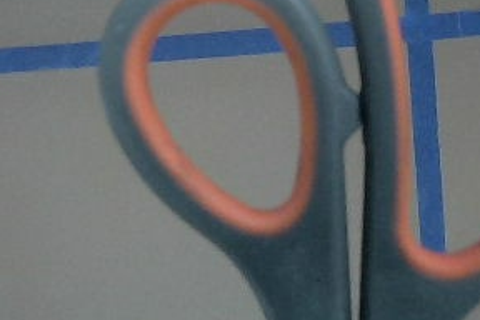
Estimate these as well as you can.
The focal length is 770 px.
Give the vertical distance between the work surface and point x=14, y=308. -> 0.0 inches
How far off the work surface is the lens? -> 12.1 inches
